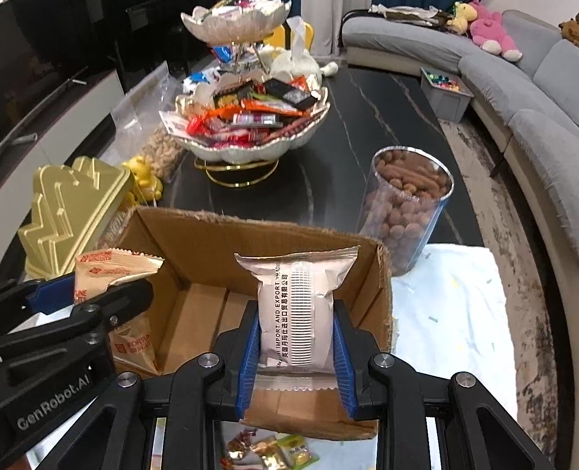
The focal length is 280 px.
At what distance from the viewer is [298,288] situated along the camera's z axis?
0.10m

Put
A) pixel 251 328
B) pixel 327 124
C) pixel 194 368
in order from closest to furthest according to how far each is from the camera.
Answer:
pixel 194 368, pixel 251 328, pixel 327 124

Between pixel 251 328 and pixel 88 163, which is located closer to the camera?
pixel 251 328

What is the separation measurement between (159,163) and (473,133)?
1.57m

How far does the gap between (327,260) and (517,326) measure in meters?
0.94

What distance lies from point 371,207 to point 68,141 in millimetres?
1405

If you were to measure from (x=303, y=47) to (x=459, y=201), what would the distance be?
49.9cm

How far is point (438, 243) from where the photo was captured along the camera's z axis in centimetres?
38.3

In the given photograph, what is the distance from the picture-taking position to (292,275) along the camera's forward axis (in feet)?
0.35

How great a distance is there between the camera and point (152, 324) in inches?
10.95

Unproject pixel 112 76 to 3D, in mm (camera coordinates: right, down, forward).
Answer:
(-995, -878, 1126)

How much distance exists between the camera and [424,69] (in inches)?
52.18

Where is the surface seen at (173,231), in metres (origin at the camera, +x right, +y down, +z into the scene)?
(-0.112, -0.003, 0.252)

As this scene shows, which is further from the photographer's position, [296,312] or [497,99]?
[497,99]

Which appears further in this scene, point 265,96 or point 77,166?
point 265,96

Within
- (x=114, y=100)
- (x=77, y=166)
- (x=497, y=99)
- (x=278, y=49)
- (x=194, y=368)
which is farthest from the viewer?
(x=114, y=100)

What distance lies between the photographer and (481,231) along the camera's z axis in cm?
86.2

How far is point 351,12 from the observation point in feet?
5.15

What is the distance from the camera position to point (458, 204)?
0.43m

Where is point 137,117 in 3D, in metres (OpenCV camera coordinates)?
(-0.276, -0.211, 0.416)

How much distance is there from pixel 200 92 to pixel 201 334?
1.439 feet

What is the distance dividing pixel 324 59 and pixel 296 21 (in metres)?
1.64

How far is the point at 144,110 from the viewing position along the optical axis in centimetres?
43.0
